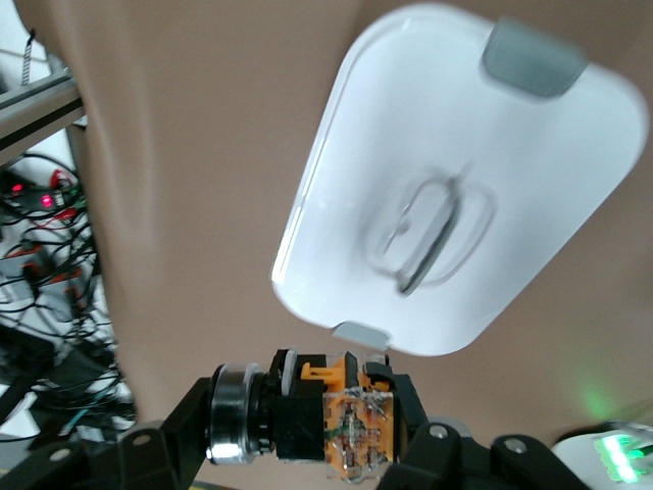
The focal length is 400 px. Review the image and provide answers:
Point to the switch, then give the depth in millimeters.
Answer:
[318,424], 130 millimeters

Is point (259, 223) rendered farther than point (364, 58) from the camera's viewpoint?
Yes

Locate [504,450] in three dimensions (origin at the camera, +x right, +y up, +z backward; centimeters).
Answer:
(4.5, -5.2, -10.0)

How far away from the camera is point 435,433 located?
0.109 m

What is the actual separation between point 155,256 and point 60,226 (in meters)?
0.155

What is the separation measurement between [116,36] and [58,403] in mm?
882

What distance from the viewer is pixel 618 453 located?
2.305ft

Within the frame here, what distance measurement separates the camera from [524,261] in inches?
14.24

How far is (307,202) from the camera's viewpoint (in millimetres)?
352

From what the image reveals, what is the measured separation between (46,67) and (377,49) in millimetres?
419

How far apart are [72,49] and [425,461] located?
1.769ft

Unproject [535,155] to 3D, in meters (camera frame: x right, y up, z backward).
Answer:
(0.158, 0.069, -0.299)

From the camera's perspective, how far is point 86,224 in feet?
2.023

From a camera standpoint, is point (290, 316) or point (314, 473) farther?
point (314, 473)

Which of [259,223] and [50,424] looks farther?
[50,424]

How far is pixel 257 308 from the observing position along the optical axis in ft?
2.214

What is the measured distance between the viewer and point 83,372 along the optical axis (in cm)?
84.9

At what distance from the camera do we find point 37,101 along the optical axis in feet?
1.335
